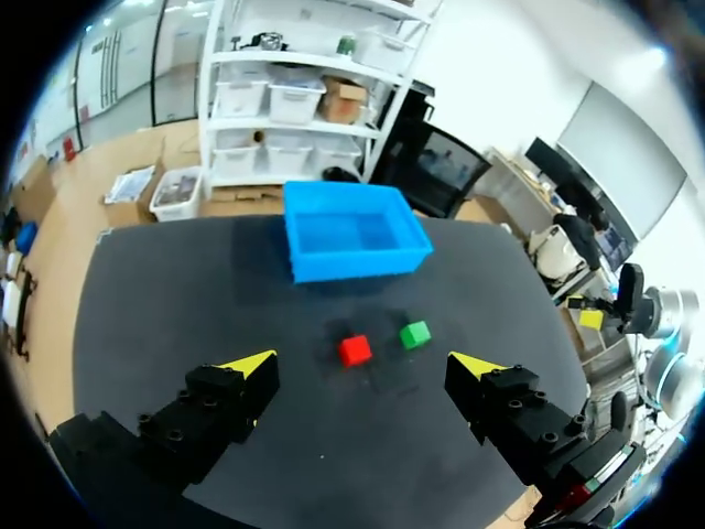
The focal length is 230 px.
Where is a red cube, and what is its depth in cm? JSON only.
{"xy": [353, 348], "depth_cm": 27.9}
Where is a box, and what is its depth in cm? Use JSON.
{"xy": [358, 266], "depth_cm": 34.8}
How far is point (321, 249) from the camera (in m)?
0.390
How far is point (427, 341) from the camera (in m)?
0.354
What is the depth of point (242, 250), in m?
0.338
